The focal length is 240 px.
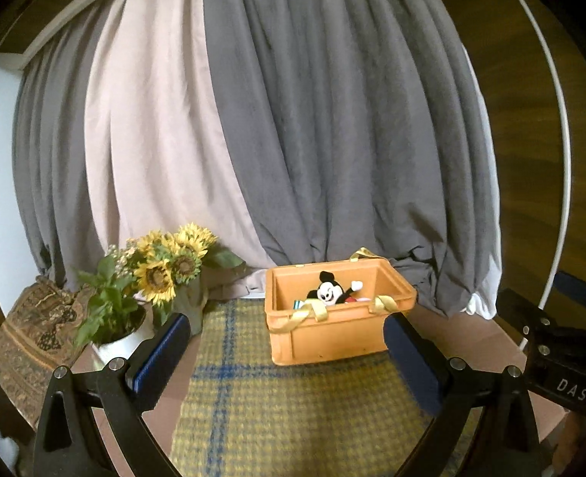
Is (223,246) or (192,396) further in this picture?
(223,246)

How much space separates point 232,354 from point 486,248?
662 mm

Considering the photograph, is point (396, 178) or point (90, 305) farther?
point (396, 178)

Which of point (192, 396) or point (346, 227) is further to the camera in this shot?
point (346, 227)

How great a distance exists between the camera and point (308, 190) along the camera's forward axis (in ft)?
1.88

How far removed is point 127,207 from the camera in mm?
532

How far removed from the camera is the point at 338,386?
1.215 feet

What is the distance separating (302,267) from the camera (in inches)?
21.95

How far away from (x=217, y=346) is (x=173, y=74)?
69.3 centimetres

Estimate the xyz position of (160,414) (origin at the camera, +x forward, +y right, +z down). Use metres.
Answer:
(0.290, -0.243, 0.323)

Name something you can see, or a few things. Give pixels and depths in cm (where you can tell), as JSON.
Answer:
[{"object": "black-and-white mouse doll", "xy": [330, 293], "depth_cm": 51.2}, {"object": "patterned rug", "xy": [26, 343]}, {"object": "white pot", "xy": [118, 345], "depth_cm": 28.3}, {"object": "orange crate", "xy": [336, 333], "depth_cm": 42.1}, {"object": "yellow-and-blue checked mat", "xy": [290, 416], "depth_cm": 31.2}, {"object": "card", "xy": [298, 304]}]

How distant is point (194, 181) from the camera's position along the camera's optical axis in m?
0.56

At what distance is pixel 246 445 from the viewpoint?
0.26m

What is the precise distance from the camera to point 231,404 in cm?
33.5

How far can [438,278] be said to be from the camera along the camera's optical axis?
1.883ft

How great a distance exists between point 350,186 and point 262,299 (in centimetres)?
38.8

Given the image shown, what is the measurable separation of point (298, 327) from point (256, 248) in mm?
338

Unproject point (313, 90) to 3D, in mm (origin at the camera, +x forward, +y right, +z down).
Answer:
(513, 55, -375)
